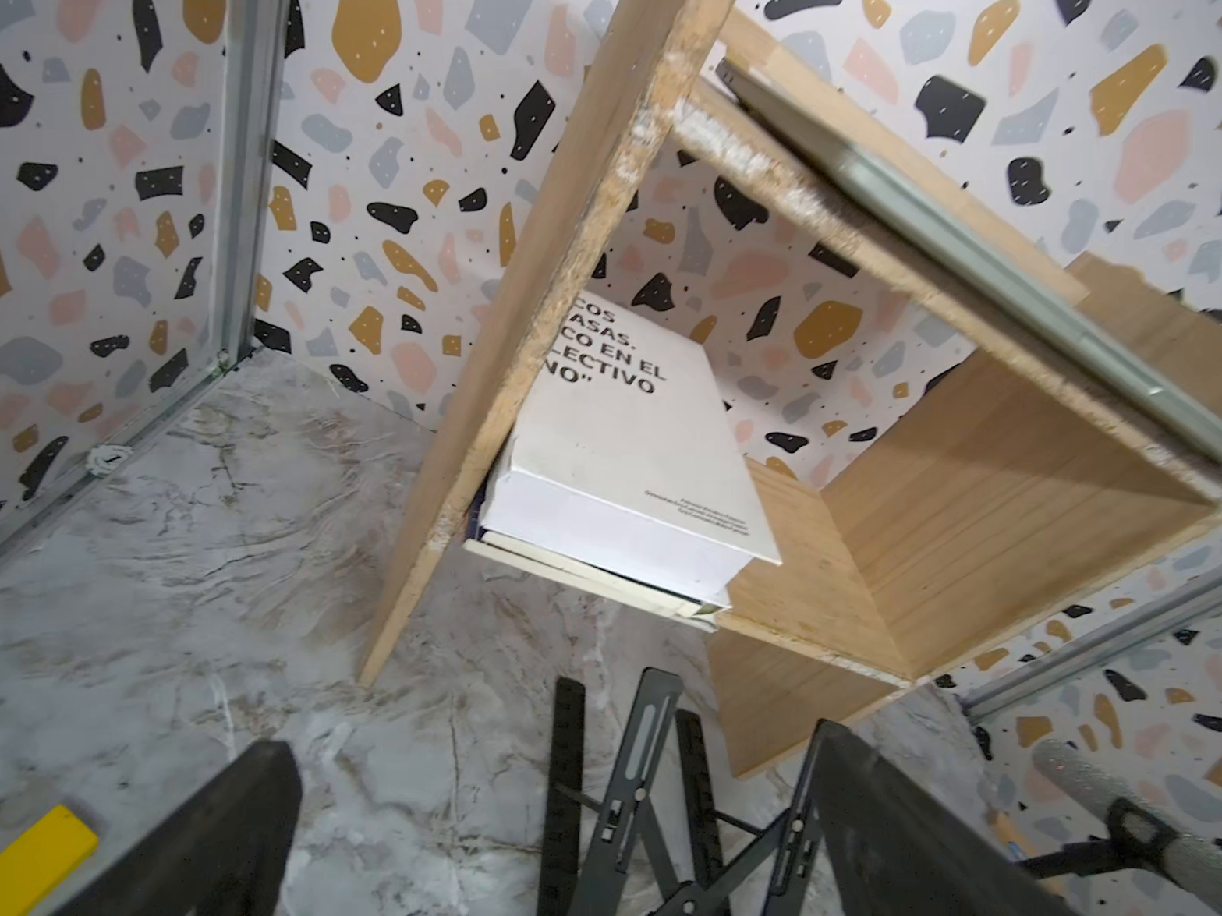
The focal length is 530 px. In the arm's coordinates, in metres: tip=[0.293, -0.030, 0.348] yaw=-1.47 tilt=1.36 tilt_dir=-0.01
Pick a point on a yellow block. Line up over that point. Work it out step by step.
Yellow block: pixel (37, 862)
Going straight down, the gripper lands: below the image
Offset right in the image ≈ -0.144 m
Offset up in the image ≈ 0.046 m
Image right, in the arm's axes = (cos(yaw), sin(yaw)) = (cos(-1.47), sin(-1.47)) = (0.101, -0.995)
Image up, in the arm's axes = (-sin(yaw), cos(yaw)) = (0.995, 0.101)
Move = offset right × image right + offset up × image up = -0.144 × (0.101, -0.995) + 0.046 × (0.995, 0.101) = (0.031, 0.148) m
New position = tip + move = (0.293, -0.030) + (0.031, 0.148) = (0.324, 0.118) m
Distance to move = √(0.031² + 0.148²) = 0.151 m
Lined up before the move (within 0.02 m)? 0.151 ≥ 0.02, so no
